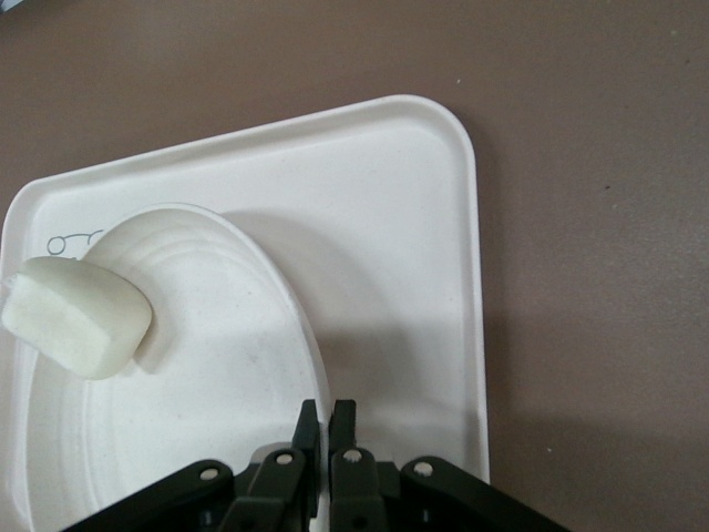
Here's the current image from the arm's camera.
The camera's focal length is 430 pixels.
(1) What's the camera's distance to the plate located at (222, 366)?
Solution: Depth: 19.5 cm.
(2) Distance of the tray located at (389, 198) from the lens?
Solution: The camera is 18.4 cm from the tray located at (389, 198).
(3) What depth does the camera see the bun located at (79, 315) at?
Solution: Somewhere near 18.4 cm.
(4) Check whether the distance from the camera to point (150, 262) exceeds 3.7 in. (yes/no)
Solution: yes
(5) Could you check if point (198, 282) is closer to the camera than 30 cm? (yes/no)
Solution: yes
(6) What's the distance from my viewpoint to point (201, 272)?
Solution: Looks like 19.8 cm.
